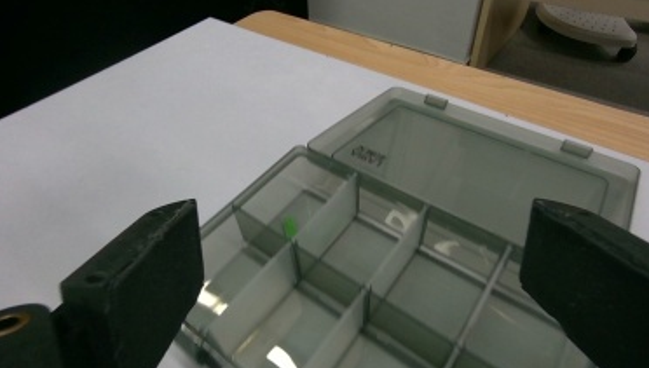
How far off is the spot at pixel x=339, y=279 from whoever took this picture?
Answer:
19.6 centimeters.
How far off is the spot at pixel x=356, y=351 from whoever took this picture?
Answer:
20.1 centimeters.
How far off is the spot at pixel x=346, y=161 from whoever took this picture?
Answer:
27.6 centimeters.
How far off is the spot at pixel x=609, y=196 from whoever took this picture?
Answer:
25.2 centimeters.
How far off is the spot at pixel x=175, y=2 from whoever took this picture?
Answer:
92.3 centimeters.
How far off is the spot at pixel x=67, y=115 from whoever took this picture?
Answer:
37.8 centimeters.
